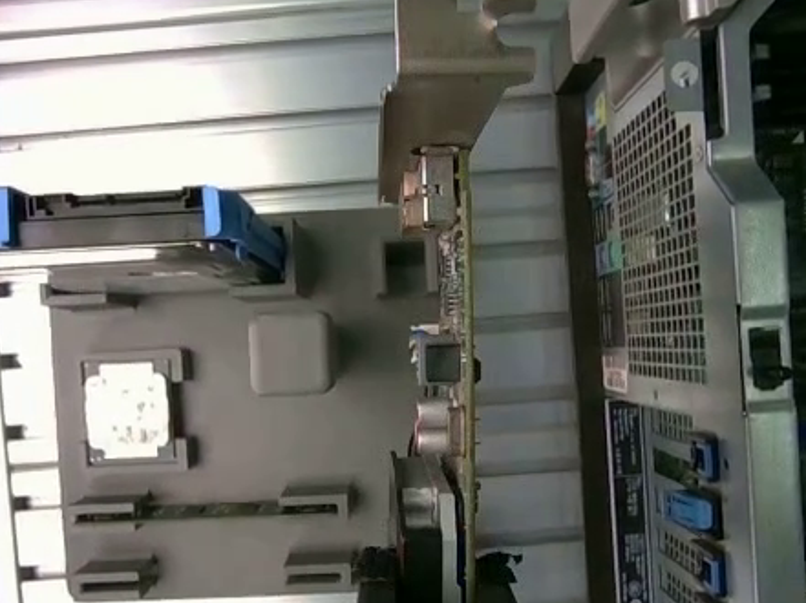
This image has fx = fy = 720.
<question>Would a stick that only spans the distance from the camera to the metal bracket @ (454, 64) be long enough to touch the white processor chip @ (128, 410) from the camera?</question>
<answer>no</answer>
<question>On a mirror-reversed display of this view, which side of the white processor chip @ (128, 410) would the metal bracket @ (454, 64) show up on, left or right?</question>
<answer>left</answer>
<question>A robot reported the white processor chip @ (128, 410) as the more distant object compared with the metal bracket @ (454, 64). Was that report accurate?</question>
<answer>yes</answer>
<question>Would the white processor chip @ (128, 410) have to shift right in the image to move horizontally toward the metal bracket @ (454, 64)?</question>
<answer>yes</answer>
